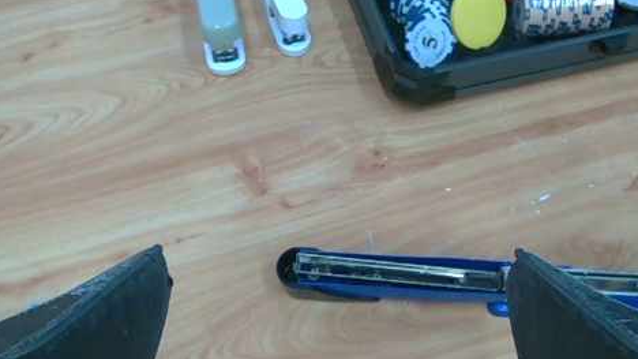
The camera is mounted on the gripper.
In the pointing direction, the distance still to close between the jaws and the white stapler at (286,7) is 30.6 centimeters.
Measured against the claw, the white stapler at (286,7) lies left.
